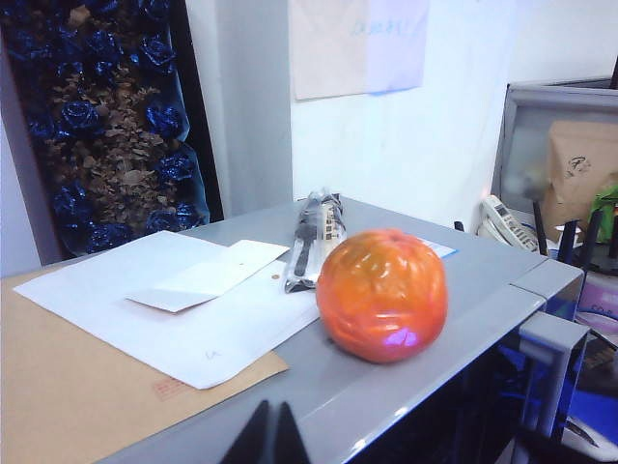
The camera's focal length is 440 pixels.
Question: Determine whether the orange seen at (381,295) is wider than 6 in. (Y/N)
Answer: N.

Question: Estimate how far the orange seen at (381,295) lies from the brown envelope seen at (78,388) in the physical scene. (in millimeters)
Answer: 171 mm.

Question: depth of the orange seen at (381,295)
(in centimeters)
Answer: 23 cm.

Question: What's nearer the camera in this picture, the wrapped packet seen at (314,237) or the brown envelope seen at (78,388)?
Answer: The brown envelope.

